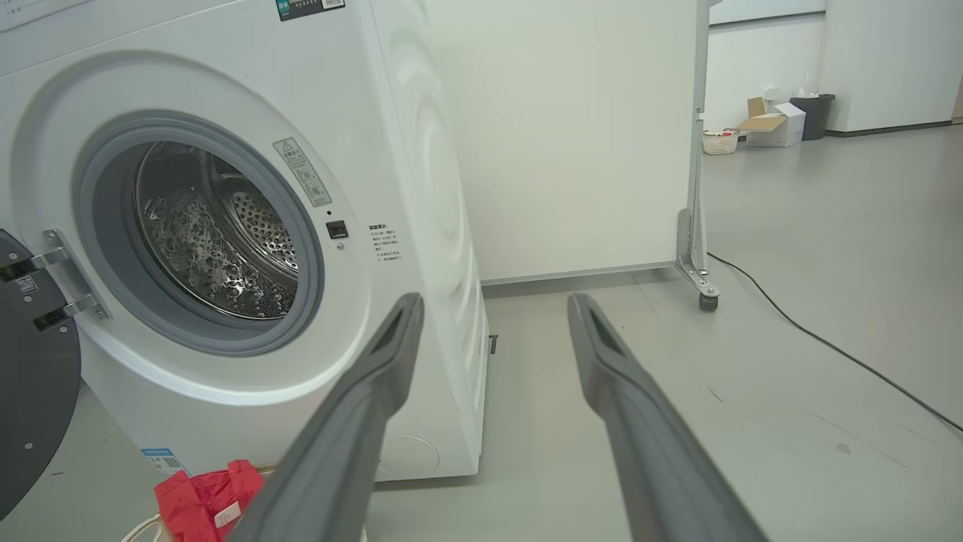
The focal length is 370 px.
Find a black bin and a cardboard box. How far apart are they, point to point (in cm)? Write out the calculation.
Black bin: pixel (817, 104), depth ~ 256.3 cm
Cardboard box: pixel (773, 129), depth ~ 259.5 cm
Offset across the image ~ 38.1 cm
Depth offset = 259.5 - 256.3 = 3.2 cm
Total distance = sqrt(offset across the image**2 + depth offset**2) = sqrt(38.1**2 + 3.2**2) = 38.2 cm
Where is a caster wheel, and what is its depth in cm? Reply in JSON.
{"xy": [707, 302], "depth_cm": 90.7}
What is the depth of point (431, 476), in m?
0.614
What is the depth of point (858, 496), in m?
0.485
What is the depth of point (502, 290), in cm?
121.4
